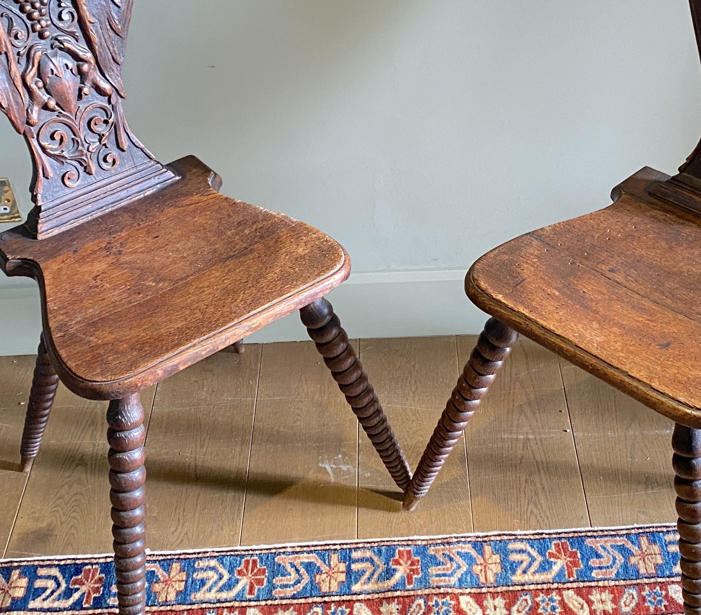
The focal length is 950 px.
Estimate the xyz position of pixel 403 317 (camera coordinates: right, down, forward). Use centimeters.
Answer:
(11, 2, 190)

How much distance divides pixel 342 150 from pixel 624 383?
77cm

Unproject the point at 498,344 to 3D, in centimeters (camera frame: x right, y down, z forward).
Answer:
(21, 5, 130)

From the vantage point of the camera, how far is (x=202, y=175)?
1.50m

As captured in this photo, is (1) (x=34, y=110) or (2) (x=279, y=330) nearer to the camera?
(1) (x=34, y=110)

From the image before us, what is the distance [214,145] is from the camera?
1.69 metres

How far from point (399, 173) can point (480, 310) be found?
1.09 feet

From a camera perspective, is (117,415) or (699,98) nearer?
(117,415)

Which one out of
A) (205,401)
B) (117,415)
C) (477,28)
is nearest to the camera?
(117,415)

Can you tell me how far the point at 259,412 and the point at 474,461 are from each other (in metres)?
0.41

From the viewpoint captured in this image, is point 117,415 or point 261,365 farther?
point 261,365

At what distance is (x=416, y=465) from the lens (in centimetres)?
166

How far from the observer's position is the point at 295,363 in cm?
190

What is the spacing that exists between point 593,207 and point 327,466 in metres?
0.68

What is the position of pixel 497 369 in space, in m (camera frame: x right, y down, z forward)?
(0.21, 0.09, 1.33)

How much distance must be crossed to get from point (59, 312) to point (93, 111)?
1.08 ft

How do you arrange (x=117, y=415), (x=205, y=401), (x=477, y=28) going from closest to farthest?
(x=117, y=415) → (x=477, y=28) → (x=205, y=401)

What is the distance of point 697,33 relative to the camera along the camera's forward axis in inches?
50.8

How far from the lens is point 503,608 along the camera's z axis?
4.66ft

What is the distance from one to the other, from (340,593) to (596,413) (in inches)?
23.0

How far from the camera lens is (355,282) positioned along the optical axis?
185 centimetres

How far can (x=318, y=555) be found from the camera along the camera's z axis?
4.99ft

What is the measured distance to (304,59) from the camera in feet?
5.20
